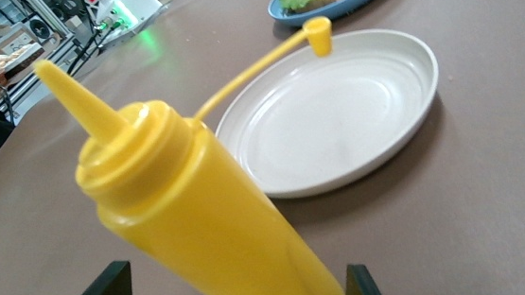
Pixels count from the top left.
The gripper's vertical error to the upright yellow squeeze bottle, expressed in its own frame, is 0.04 m up.
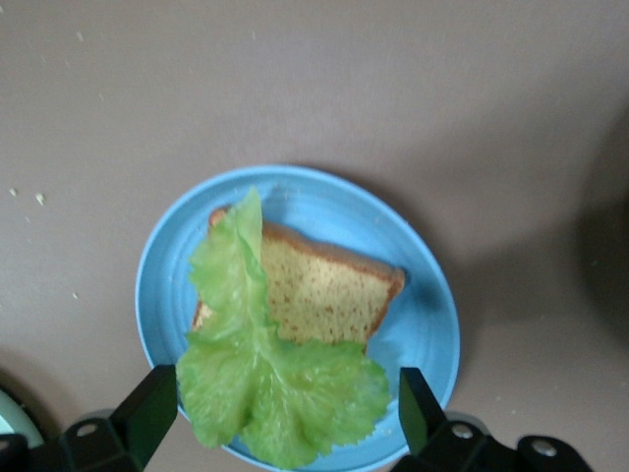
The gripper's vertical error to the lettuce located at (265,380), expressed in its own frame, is 0.02 m down.
